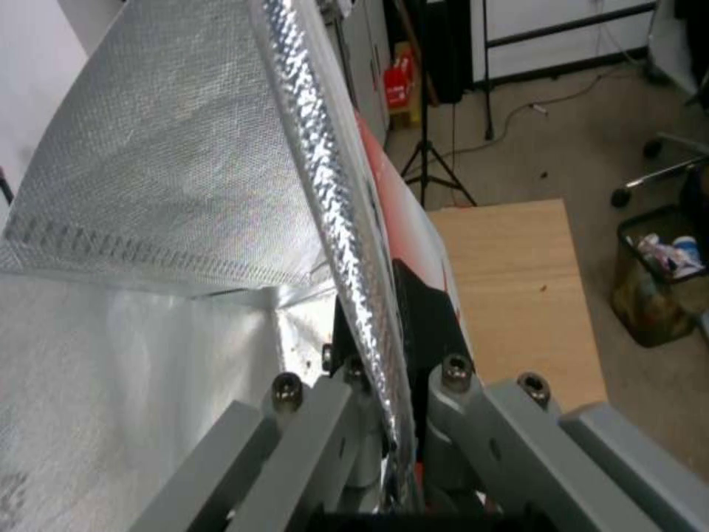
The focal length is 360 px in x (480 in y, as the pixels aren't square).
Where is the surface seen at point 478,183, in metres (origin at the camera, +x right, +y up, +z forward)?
(0.674, 0.342, 1.974)

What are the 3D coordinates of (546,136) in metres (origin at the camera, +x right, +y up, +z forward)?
(1.110, 0.567, 2.068)

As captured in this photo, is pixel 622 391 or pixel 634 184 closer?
pixel 622 391

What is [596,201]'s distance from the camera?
1.677 m

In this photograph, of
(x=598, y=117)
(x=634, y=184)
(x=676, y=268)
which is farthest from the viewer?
(x=598, y=117)

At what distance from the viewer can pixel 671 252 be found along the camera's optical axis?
1.116m

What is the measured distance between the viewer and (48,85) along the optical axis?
0.750 metres

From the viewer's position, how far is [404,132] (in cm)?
248.1

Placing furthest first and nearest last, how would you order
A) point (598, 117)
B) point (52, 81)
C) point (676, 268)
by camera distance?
1. point (598, 117)
2. point (676, 268)
3. point (52, 81)

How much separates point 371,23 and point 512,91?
3.512 feet

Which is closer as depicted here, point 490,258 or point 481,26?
point 490,258

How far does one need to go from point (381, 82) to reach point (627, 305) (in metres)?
1.644

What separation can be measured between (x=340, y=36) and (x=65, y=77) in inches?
45.12

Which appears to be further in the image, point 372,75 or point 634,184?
point 372,75

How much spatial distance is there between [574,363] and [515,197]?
1.523 metres

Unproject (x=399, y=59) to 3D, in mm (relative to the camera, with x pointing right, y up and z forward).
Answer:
(302, 1075, 2471)

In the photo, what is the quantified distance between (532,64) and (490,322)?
2411 millimetres

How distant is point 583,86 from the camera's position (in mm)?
2280

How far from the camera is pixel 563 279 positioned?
0.535 m

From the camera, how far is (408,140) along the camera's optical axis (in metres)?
2.413

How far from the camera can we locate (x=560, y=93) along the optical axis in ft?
7.560

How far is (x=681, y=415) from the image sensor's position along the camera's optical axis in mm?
1060

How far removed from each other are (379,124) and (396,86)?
28.1 centimetres
